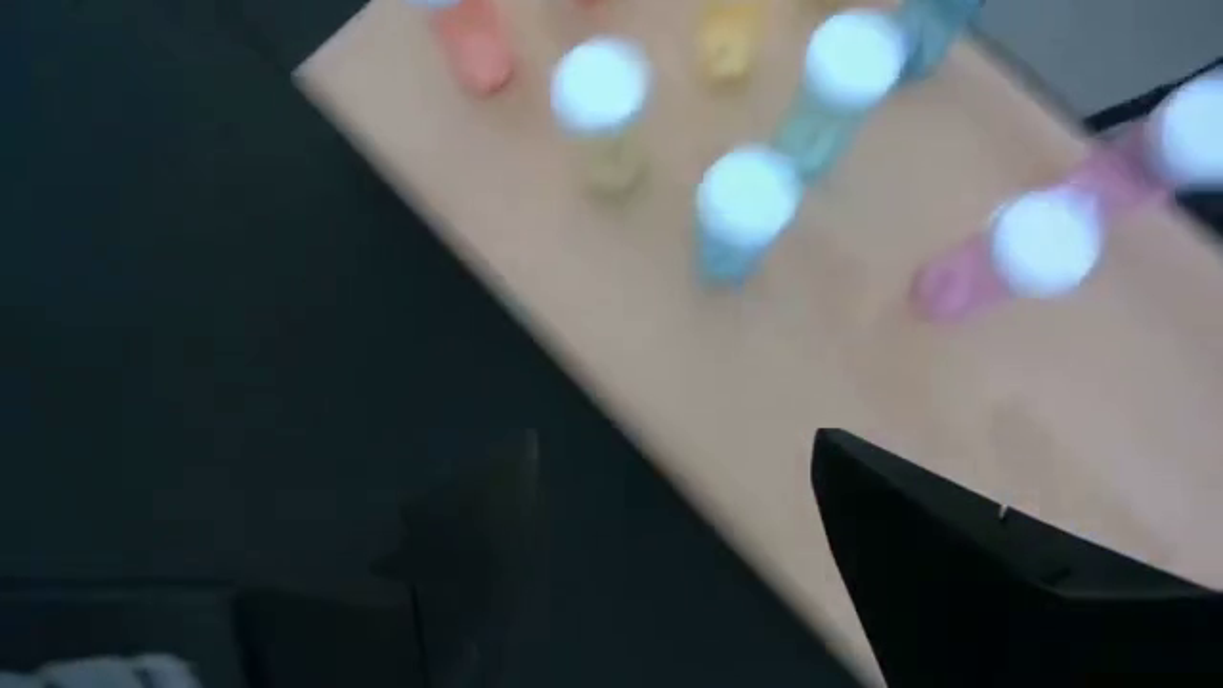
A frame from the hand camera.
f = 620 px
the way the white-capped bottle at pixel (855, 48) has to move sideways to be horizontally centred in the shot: left.
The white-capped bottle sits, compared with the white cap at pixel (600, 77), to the right in the photo.
